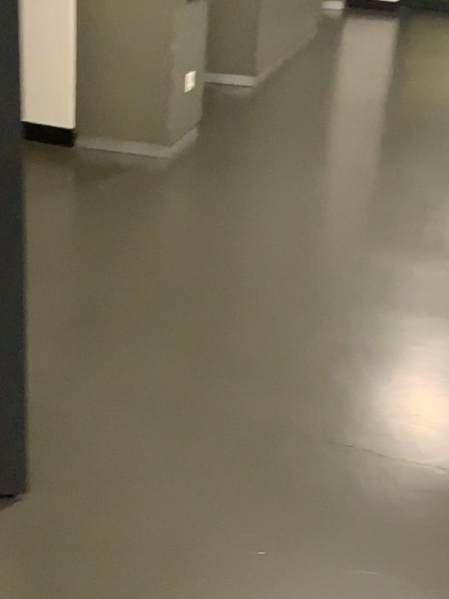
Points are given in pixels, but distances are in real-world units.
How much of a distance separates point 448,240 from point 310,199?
0.63m

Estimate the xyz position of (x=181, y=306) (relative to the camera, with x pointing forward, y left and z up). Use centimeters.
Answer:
(313, 14, -3)

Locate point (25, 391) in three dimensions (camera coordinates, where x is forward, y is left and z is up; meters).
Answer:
(2.58, 0.54, -0.25)

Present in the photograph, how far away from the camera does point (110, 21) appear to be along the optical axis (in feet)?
14.0

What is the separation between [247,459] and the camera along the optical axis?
95.5 inches

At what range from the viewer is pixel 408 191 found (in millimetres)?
4274

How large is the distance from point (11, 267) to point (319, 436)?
1002 mm

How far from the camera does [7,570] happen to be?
200 centimetres

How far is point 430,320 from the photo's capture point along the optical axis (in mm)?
3176

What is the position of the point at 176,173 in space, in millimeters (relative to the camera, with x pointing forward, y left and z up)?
(4339, 220, 582)

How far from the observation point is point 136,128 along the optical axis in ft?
14.6

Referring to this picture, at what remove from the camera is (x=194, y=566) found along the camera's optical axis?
2.07m

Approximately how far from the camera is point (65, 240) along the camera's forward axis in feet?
11.7

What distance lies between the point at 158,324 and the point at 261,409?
539 mm

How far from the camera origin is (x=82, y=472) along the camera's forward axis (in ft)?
7.61
